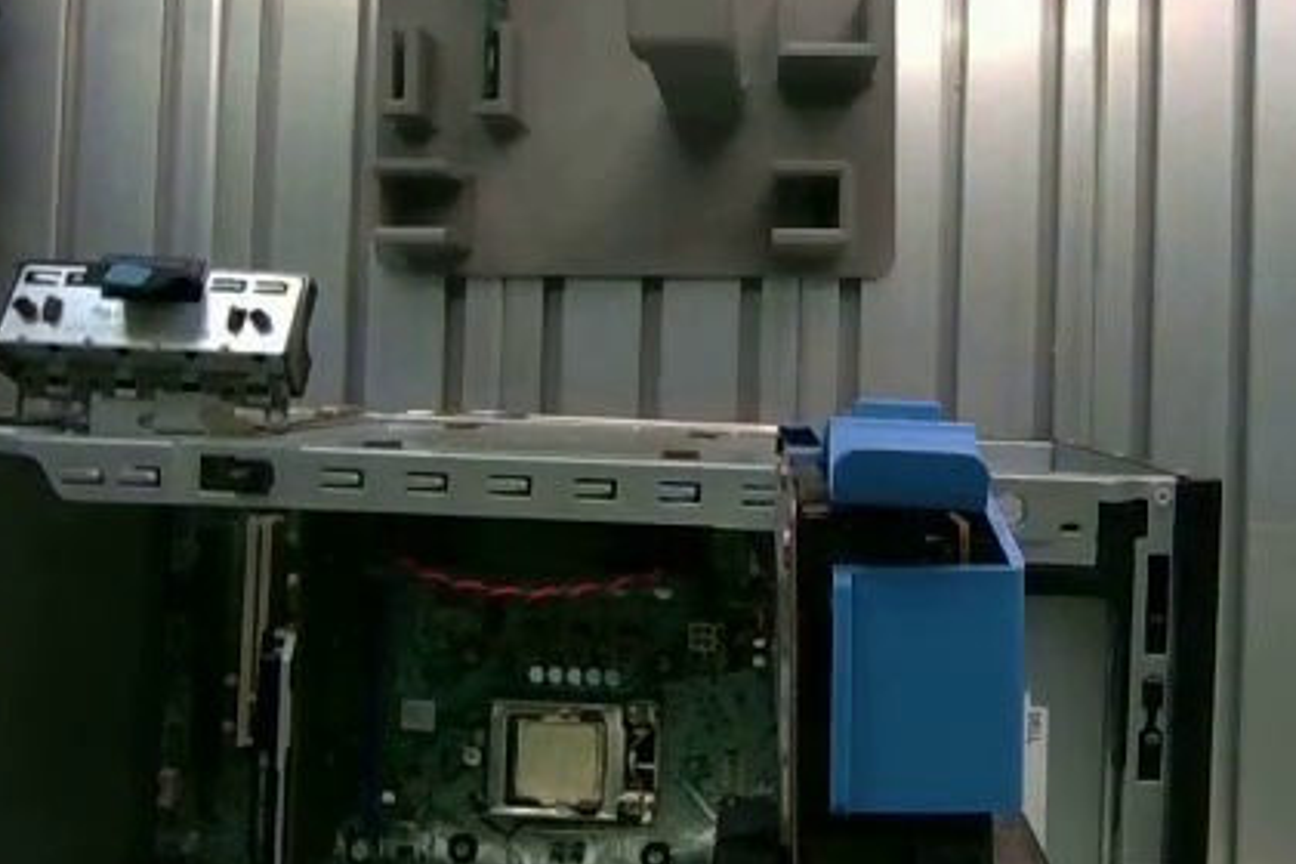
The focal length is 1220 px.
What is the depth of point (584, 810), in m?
0.465
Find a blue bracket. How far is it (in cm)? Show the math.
Location: (921, 634)
Edges: (834, 609), (1022, 606)
Size in pixels = √((1022 − 834)² + (609 − 606)²) = 188 px
True size ≈ 1.9 cm
Depth = focal length × true size / size in pixels = 1220 × 1.9 / 188 = 12.3 cm
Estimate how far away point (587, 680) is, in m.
0.465
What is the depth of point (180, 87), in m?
0.489
